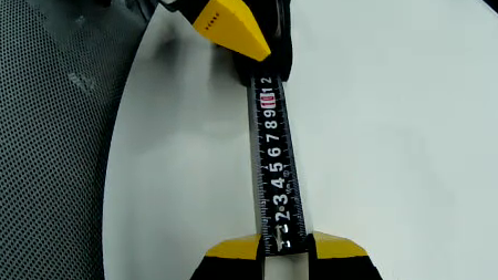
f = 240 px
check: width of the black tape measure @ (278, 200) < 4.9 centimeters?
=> yes
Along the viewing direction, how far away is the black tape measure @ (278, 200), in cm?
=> 12 centimeters from the camera.
